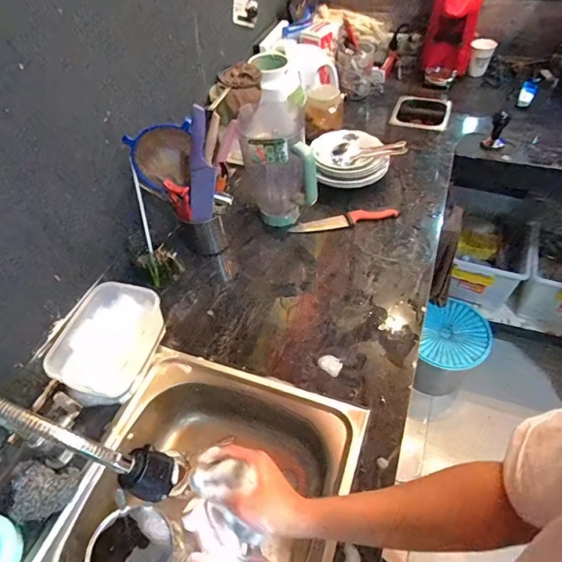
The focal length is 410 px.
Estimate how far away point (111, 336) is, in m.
0.695
